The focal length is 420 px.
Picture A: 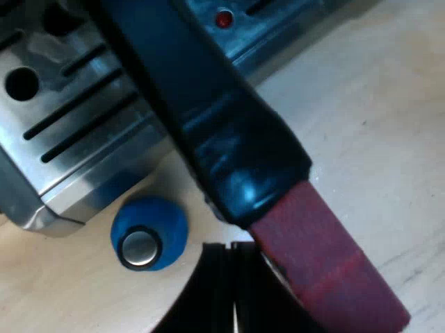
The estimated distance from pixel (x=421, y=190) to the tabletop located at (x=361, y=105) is 7.9 centimetres.
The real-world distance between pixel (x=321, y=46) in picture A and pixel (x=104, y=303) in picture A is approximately 23.8 centimetres.
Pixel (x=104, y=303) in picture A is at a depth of 28.7 centimetres.
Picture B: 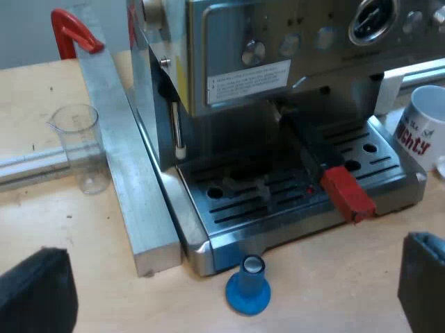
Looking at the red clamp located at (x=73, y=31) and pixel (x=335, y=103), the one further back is the red clamp located at (x=73, y=31).
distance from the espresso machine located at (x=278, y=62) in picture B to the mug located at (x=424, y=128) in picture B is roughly 32.9 centimetres
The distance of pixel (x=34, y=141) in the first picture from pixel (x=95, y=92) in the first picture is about 4.2 centimetres.
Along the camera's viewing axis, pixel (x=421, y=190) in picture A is 32.0 centimetres out.
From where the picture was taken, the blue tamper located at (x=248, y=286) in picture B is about 43.5 centimetres away.
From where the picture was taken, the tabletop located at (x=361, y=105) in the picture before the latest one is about 31.5 centimetres away.
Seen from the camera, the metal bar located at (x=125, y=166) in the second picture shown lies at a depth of 53.2 centimetres.
